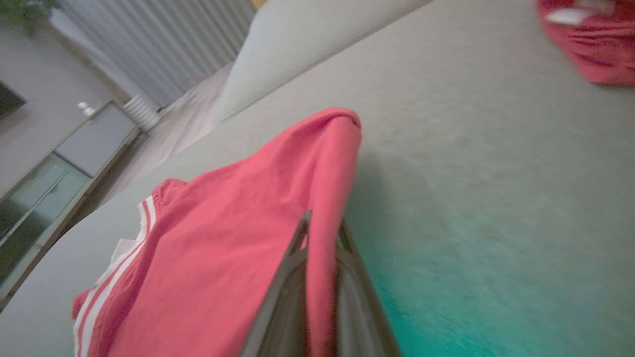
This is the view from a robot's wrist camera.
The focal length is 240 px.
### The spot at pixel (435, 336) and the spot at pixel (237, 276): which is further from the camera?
The spot at pixel (237, 276)

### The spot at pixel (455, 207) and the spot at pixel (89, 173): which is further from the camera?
The spot at pixel (89, 173)

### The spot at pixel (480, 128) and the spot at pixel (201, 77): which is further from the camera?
The spot at pixel (201, 77)

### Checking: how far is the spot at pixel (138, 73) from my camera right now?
About 3.125 meters

